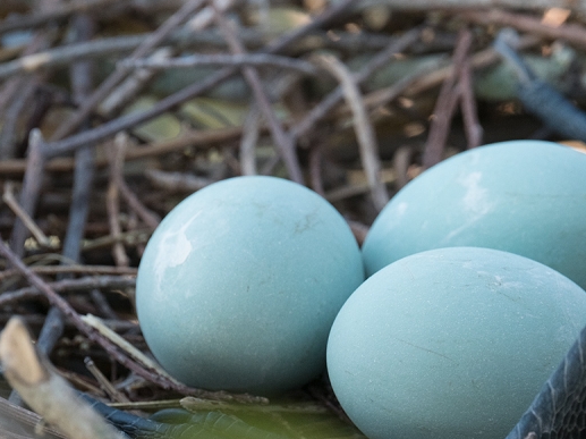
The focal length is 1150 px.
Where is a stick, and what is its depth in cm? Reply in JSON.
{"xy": [584, 40], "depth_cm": 27.7}
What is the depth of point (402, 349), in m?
0.171
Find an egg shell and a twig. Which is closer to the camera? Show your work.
Egg shell: pixel (455, 349), depth ≈ 16.9 cm
Twig: pixel (81, 182), depth ≈ 25.3 cm
Comparison: 16.9 < 25.3
Answer: egg shell
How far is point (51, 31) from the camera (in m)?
0.296
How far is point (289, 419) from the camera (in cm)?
19.3
